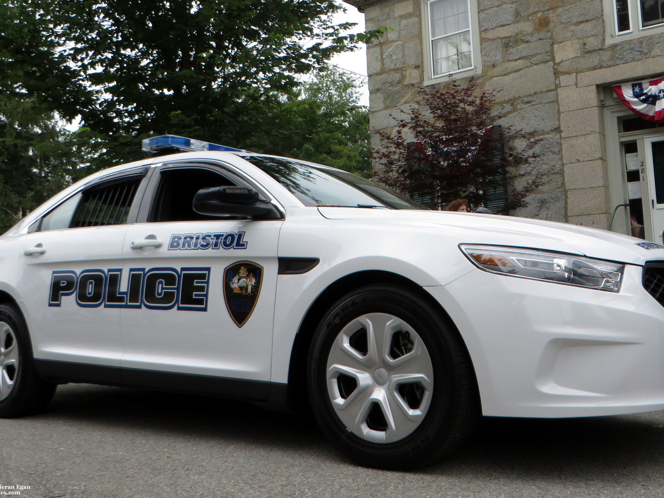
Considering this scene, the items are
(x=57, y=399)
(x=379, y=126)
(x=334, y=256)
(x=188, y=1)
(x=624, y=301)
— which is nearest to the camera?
(x=624, y=301)

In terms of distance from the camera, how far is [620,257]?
3.01 m

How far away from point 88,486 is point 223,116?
718cm

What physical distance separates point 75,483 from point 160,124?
728 centimetres

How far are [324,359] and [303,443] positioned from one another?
0.75 metres

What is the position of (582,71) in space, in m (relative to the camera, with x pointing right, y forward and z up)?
(3.88, 11.20, 2.74)

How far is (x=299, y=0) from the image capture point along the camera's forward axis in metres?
10.2

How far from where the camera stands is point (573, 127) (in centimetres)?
1122

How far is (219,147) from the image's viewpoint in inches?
188

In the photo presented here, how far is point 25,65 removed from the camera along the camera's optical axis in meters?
9.36

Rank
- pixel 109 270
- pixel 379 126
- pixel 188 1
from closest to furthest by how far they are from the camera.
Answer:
1. pixel 109 270
2. pixel 188 1
3. pixel 379 126

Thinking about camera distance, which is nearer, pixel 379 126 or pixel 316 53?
pixel 316 53

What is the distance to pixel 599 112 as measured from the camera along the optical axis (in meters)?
11.1

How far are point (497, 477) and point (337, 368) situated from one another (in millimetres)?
828

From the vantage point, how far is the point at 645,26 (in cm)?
1078

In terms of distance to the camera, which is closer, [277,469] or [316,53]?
[277,469]

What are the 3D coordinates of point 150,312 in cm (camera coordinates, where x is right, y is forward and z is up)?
(-101, 410, -36)

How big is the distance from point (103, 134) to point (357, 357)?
764 centimetres

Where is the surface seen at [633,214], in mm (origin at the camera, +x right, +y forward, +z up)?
(4646, 11138, 526)

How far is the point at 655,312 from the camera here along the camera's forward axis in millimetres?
2876

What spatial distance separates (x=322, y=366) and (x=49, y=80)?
7.37m

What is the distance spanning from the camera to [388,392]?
124 inches

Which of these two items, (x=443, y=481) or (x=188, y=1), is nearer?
(x=443, y=481)
